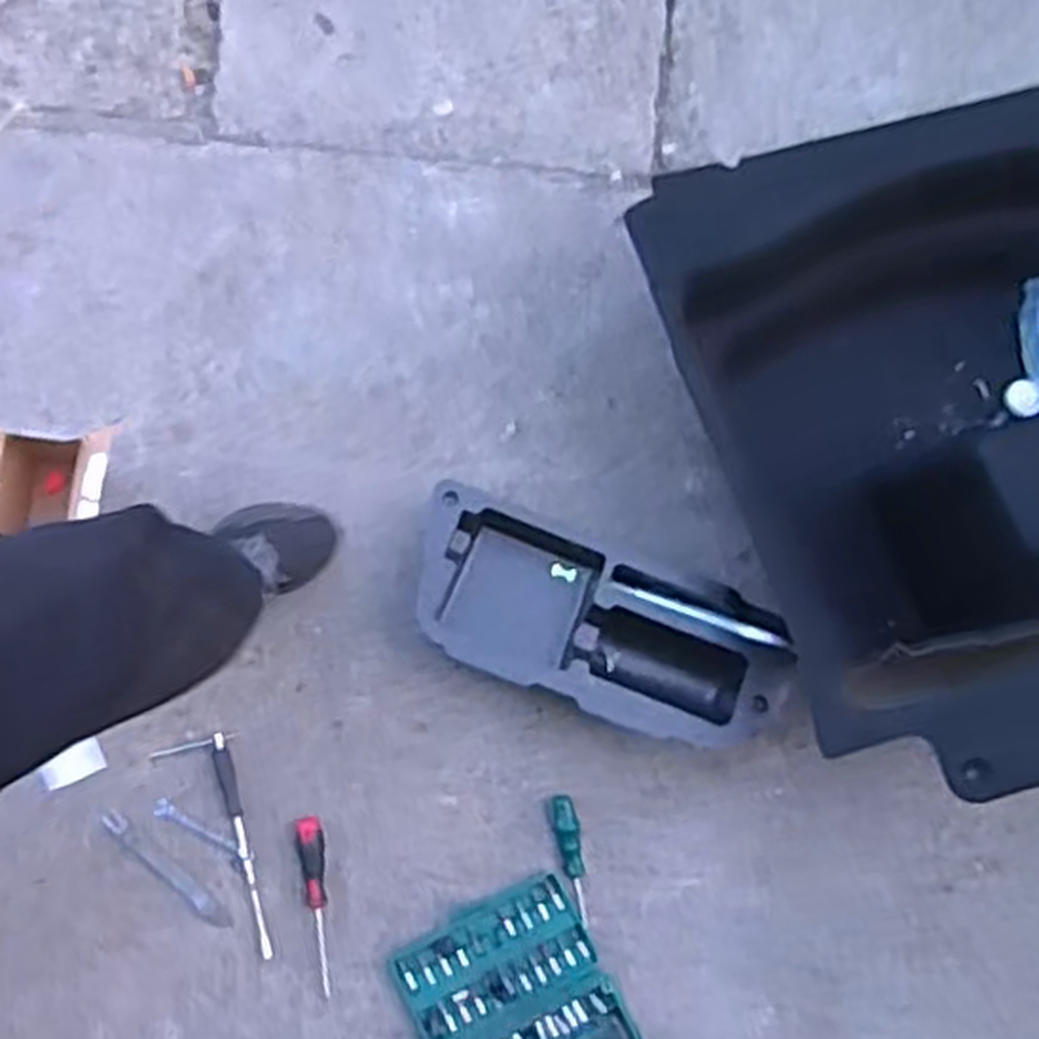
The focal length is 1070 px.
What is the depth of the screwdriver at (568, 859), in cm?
133.0
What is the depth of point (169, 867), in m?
1.312
